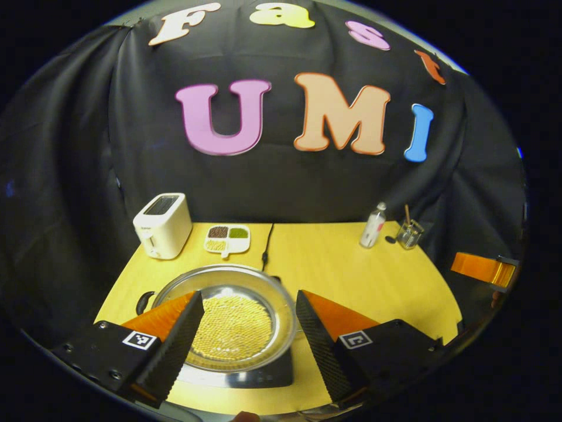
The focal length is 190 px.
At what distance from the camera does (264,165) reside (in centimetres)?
55.2

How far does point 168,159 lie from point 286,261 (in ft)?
1.706

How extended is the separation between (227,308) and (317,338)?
0.970 feet

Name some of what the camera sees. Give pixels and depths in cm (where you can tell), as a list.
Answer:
- glass cup (409, 234)
- small bottle (372, 225): 55.8 cm
- black cable (264, 254)
- wooden table (361, 281): 47.6 cm
- white toaster (162, 225): 38.6 cm
- steel pot (226, 281): 36.1 cm

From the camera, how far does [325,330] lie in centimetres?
8.0

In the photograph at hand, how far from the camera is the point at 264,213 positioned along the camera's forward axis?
2.133ft

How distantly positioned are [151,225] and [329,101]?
1.960ft

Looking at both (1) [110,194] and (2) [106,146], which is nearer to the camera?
(2) [106,146]

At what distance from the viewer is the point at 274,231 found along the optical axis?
0.644 metres

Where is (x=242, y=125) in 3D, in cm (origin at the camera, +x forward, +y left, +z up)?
(47.1, 10.1, 27.5)

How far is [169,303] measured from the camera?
9.8 cm

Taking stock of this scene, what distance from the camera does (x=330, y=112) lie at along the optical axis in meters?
0.448

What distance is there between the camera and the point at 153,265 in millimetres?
421

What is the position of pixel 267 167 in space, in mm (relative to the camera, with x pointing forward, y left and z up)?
(556, 37, 149)

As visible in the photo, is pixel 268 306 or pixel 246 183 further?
pixel 246 183

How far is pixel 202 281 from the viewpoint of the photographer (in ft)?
1.124

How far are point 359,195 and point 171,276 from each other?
0.672 metres

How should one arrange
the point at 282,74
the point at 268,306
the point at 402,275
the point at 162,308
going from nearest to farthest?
1. the point at 162,308
2. the point at 268,306
3. the point at 282,74
4. the point at 402,275
